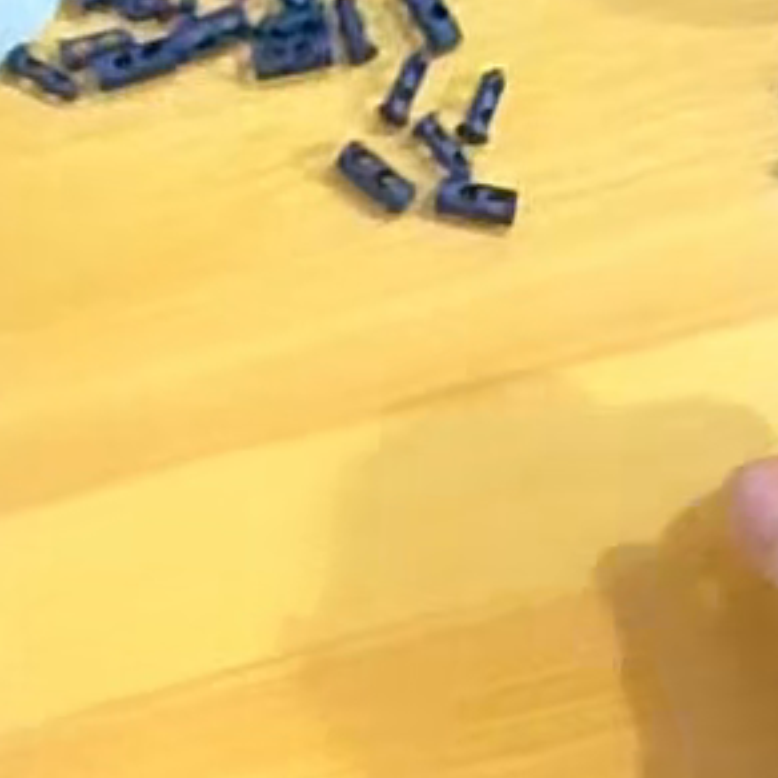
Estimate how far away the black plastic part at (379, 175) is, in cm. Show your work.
Edge pixels: (338, 151), (410, 209)
True size ≈ 2.1 cm
Size in the image = √((410 − 338)² + (209 − 151)²) = 92 px
Focal length ≈ 1540 px
Depth = focal length × true size / size in the image = 1540 × 2.1 / 92 = 35.2 cm
